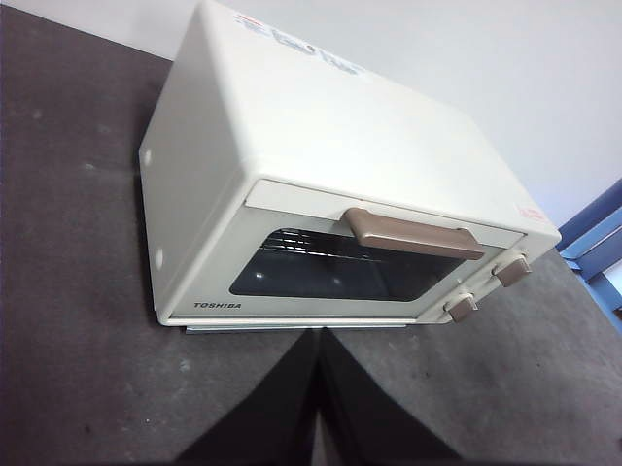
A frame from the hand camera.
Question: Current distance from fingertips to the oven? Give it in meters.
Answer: 0.162 metres away.

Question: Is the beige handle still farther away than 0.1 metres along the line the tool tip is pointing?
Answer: Yes

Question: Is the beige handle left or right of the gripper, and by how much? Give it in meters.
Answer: Maybe 0.067 metres right.

